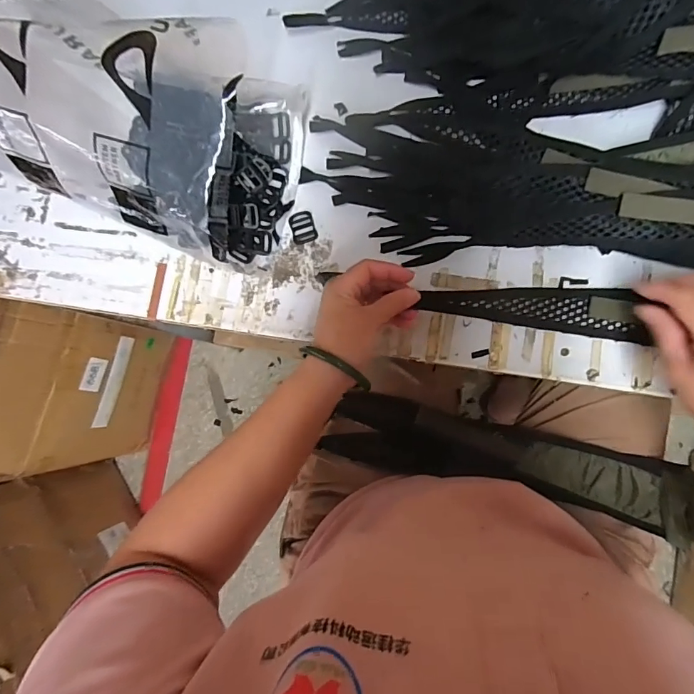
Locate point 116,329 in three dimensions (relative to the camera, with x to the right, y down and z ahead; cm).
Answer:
(-49.0, -3.8, 100.8)

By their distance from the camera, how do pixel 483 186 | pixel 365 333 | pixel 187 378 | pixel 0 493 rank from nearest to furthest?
pixel 365 333, pixel 483 186, pixel 0 493, pixel 187 378

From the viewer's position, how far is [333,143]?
0.483 meters

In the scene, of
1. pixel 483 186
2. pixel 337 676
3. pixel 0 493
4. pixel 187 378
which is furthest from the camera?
pixel 187 378

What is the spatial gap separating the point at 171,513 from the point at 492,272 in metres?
0.361

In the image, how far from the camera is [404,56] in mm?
477

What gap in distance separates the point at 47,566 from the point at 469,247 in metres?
0.964

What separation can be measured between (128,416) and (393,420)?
842mm

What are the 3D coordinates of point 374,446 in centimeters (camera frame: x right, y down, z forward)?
(3.4, 11.5, 51.2)

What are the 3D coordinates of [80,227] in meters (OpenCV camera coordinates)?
(-0.300, -0.136, 0.537)

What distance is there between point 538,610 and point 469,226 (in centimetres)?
33.6

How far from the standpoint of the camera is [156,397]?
120.3 cm

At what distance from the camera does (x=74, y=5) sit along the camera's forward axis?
46.3 centimetres

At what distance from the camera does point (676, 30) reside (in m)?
0.350

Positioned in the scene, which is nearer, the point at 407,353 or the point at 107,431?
the point at 407,353

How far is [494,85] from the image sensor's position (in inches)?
18.16

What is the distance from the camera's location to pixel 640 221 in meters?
0.388

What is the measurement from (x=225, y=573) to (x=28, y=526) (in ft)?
2.555

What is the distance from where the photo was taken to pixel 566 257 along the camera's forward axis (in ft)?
1.438

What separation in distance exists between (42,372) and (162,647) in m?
0.795

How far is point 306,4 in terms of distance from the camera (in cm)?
50.2

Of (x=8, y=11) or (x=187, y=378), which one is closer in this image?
(x=8, y=11)

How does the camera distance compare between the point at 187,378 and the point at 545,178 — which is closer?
the point at 545,178
